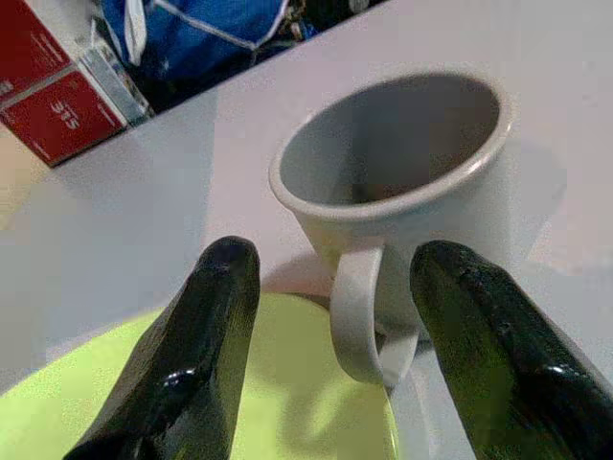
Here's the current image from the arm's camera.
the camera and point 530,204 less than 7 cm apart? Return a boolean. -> false
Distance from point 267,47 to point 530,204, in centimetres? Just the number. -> 57.0
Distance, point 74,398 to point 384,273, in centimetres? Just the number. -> 17.6
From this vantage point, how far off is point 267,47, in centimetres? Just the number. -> 64.4
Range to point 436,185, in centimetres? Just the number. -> 10.5
